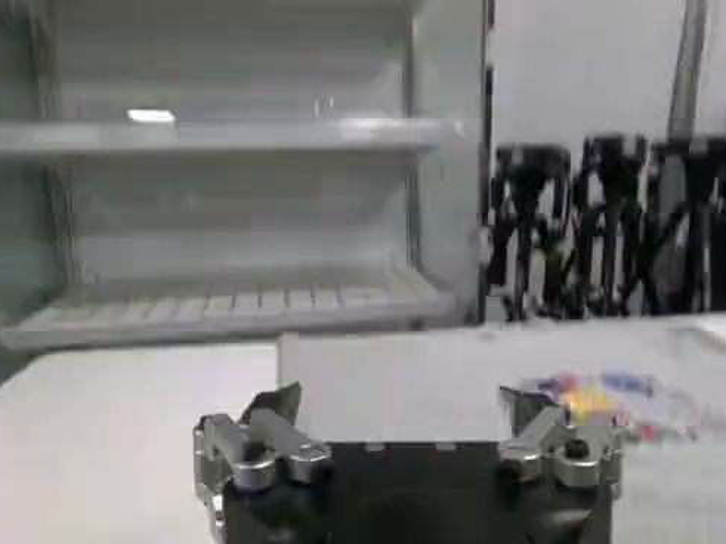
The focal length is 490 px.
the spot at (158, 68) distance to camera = 1.26 metres
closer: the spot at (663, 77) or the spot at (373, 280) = the spot at (373, 280)
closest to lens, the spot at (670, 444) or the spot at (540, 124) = the spot at (670, 444)
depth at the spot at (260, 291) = 1.18 metres
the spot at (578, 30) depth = 1.64 metres
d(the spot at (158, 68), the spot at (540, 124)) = 1.20 metres
